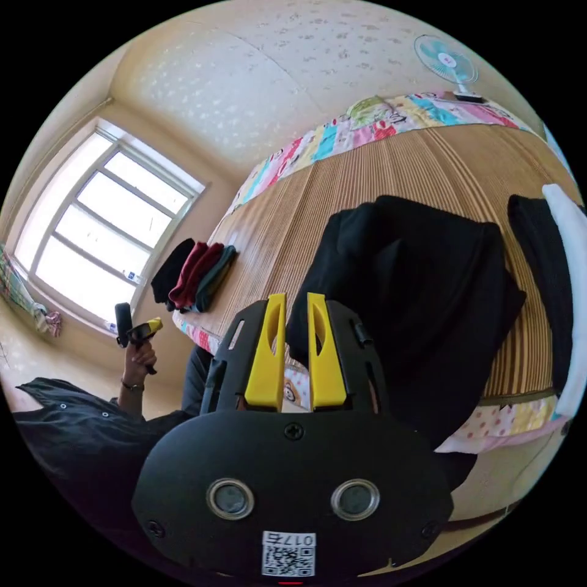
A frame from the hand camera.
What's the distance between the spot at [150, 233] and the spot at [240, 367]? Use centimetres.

212.2

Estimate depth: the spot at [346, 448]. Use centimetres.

3.9

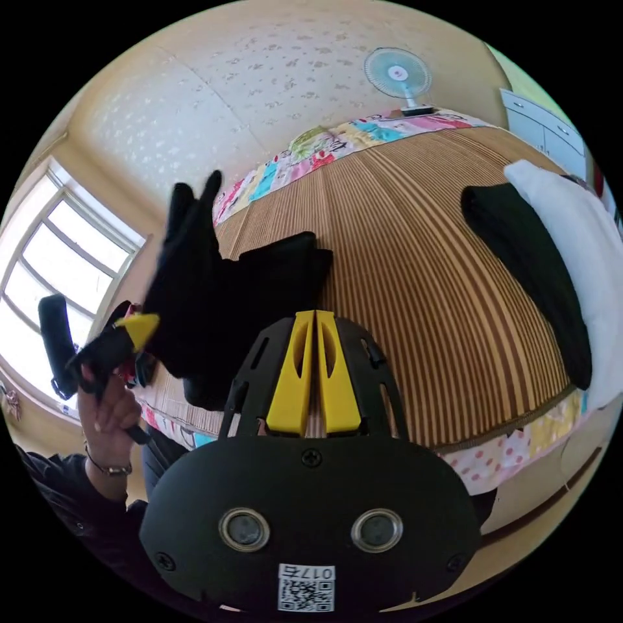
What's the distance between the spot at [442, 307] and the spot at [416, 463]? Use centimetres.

18.5

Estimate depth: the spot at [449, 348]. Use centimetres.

15.6

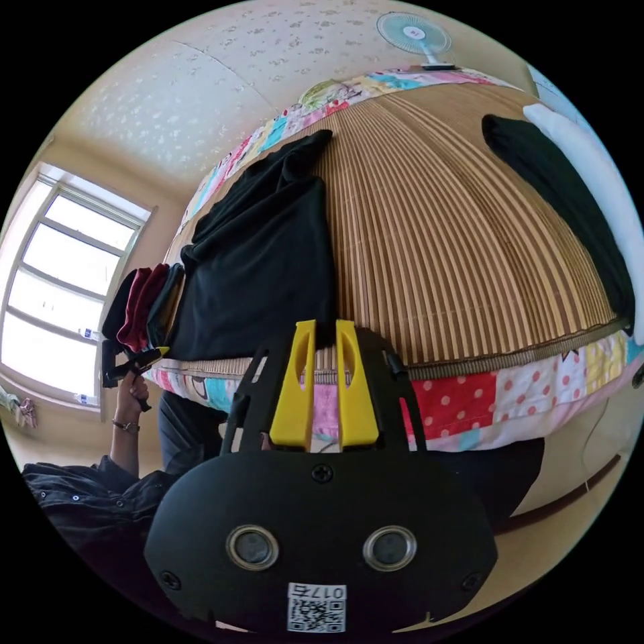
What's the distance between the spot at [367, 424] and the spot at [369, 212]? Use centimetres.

20.5

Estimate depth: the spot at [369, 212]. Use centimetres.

18.3

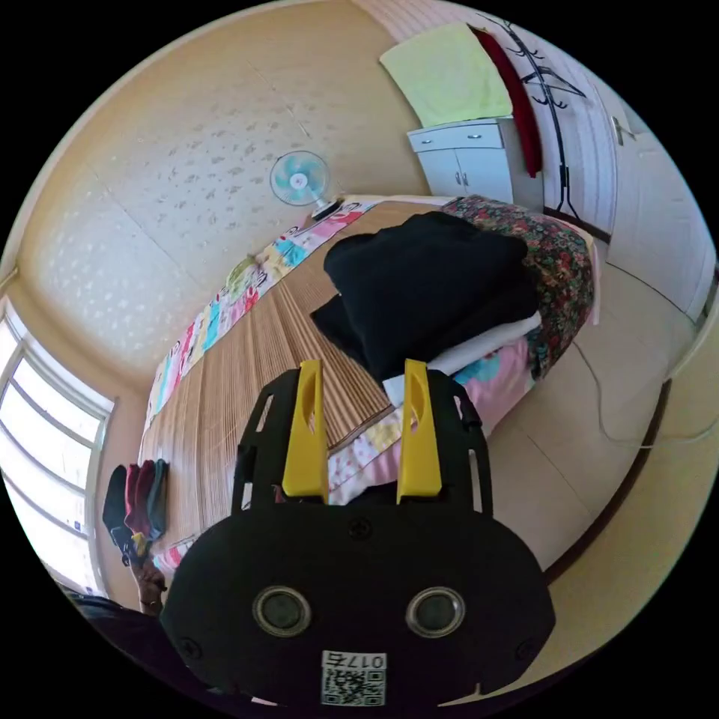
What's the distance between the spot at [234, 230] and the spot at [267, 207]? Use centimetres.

29.0

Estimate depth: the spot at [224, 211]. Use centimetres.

105.9

